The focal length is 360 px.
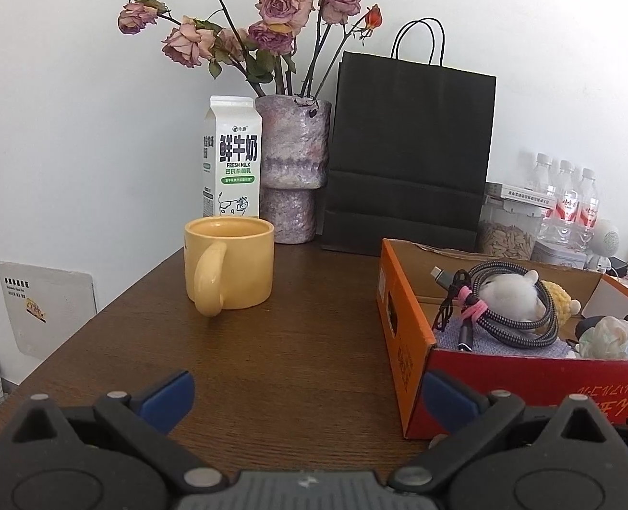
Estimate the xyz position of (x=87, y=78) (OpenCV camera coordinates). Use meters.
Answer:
(-0.510, -0.417, 0.625)

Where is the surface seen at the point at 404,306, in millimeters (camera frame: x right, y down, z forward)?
(64, 36, 248)

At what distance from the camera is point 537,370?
0.570 feet

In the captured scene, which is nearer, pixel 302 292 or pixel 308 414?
pixel 308 414

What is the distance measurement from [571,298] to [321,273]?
1.151 ft

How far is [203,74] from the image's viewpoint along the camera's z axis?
0.618m

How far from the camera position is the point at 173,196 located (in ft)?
2.273

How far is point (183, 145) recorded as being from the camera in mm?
662

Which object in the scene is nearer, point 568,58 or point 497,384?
point 497,384

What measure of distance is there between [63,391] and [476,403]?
0.863ft

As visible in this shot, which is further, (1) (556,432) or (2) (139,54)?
(2) (139,54)

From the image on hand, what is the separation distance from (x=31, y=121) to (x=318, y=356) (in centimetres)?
92.4

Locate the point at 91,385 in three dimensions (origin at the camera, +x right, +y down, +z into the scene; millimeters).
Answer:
(-165, 93, 215)

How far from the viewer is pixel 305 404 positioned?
9.08 inches

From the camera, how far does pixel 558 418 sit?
0.226ft

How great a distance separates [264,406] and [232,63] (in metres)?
0.480

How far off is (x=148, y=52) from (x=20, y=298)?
795 mm

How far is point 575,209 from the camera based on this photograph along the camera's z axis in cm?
58.3

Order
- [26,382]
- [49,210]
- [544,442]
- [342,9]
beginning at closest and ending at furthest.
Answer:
[544,442]
[26,382]
[342,9]
[49,210]

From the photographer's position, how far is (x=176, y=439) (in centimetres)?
18.5

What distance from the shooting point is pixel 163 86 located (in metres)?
0.627

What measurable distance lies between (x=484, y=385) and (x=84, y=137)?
2.826 ft

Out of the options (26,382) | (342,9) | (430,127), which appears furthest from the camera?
(430,127)
